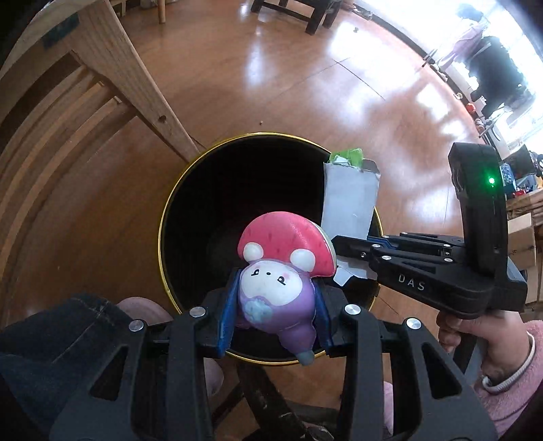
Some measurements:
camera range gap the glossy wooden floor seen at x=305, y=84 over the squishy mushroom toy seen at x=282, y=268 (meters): 0.56
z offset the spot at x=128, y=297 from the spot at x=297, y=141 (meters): 0.16
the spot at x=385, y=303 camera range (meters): 0.53
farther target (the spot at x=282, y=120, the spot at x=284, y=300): spot at x=282, y=120
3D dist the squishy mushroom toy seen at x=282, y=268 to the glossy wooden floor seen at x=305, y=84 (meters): 0.78
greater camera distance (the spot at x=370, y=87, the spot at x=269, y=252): spot at x=370, y=87
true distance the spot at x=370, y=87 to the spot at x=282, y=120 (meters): 0.60
